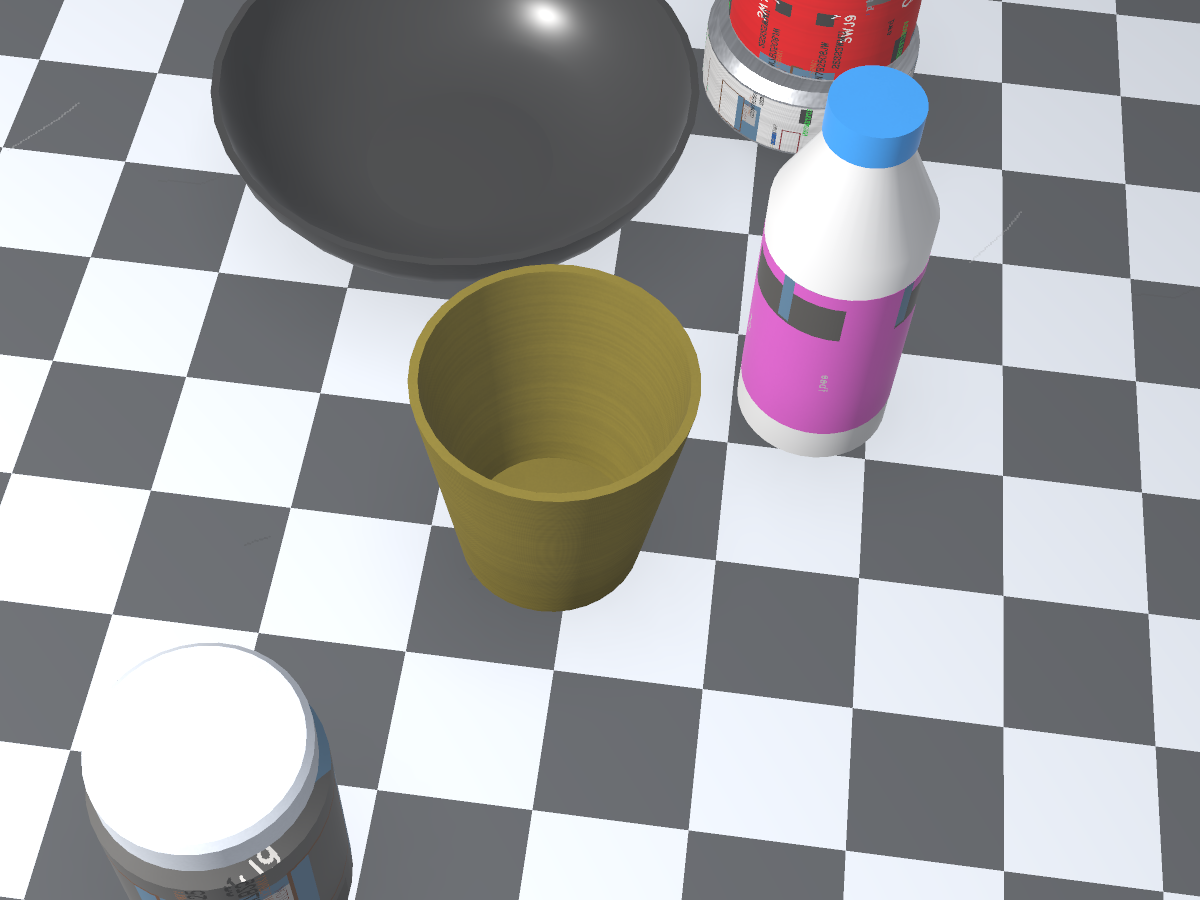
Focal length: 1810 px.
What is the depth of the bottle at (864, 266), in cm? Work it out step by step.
Actual span ≈ 5.3 cm
Edge pixels: (762, 238), (921, 282)
Span in the image = √((921 - 762)² + (282 - 238)²) = 165 px
Depth = focal length · actual span / span in the image = 1810 · 5.3 / 165 = 58.1 cm
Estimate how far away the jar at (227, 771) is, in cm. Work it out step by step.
Actual span ≈ 6.5 cm
Edge pixels: (82, 771), (334, 771)
Span in the image = 334 - 82 = 252 px
Depth = focal length · actual span / span in the image = 1810 · 6.5 / 252 = 46.7 cm
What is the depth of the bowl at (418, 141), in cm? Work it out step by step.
Actual span ≈ 16.9 cm
Edge pixels: (221, 141), (686, 141)
Span in the image = 686 - 221 = 465 px
Depth = focal length · actual span / span in the image = 1810 · 16.9 / 465 = 65.8 cm
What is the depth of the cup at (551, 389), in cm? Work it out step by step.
Actual span ≈ 10.9 cm
Edge pixels: (474, 574), (601, 271)
Span in the image = √((601 - 474)² + (574 - 271)²) = 329 px
Depth = focal length · actual span / span in the image = 1810 · 10.9 / 329 = 60.0 cm
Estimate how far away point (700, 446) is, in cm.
64.9
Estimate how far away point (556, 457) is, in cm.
63.9
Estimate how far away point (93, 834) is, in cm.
56.0
